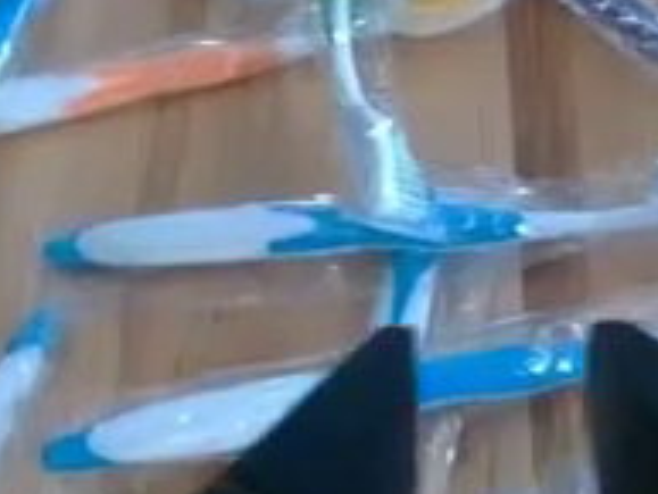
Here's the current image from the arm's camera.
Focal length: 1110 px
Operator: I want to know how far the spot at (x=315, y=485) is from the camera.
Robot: 7.2 centimeters
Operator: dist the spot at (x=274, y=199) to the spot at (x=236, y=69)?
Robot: 4.5 centimeters
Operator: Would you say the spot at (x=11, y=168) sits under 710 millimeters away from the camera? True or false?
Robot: true
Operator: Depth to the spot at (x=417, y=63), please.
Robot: 30.0 centimeters
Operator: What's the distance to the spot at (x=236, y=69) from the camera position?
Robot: 30.4 centimeters
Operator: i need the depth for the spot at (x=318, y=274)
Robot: 26.8 centimeters
